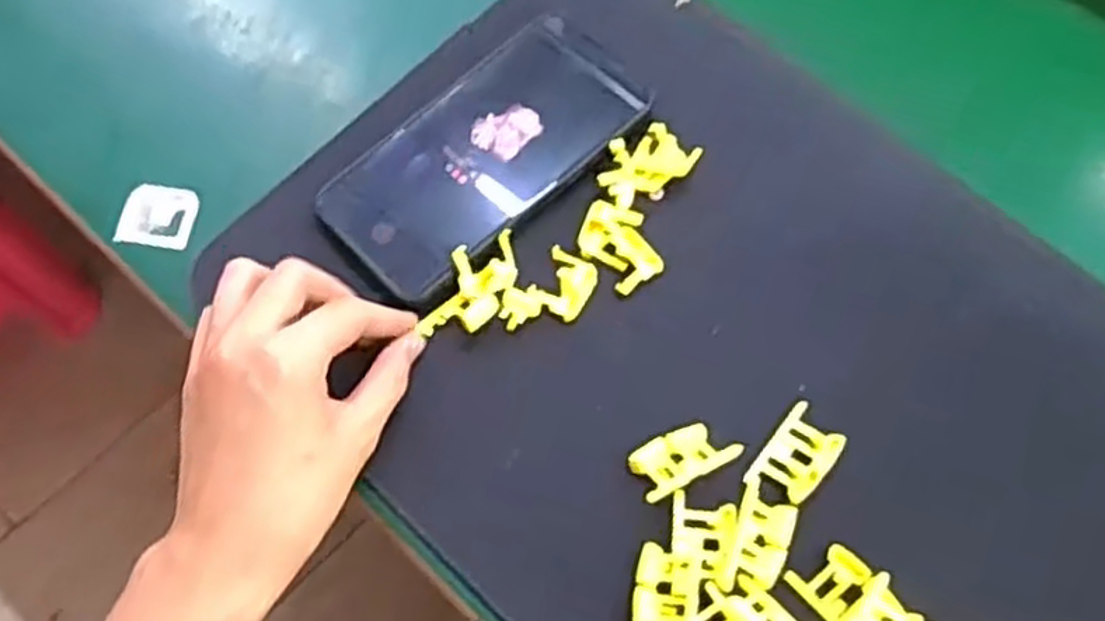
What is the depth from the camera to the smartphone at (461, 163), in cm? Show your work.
Opposite edges: (357, 264), (603, 55)
Real size across the line of sight ≈ 15.8 cm
Apparent size = √((603 − 357)² + (264 − 55)²) = 323 px
Focal length ≈ 940 px
Distance from the camera = focal length × real size ÷ apparent size = 940 × 15.8 ÷ 323 = 46.0 cm
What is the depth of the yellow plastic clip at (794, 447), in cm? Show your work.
Opposite edges: (808, 405), (746, 487)
Real size across the line of sight ≈ 4.4 cm
Apparent size = √((808 − 746)² + (487 − 405)²) = 103 px
Distance from the camera = focal length × real size ÷ apparent size = 940 × 4.4 ÷ 103 = 40.2 cm
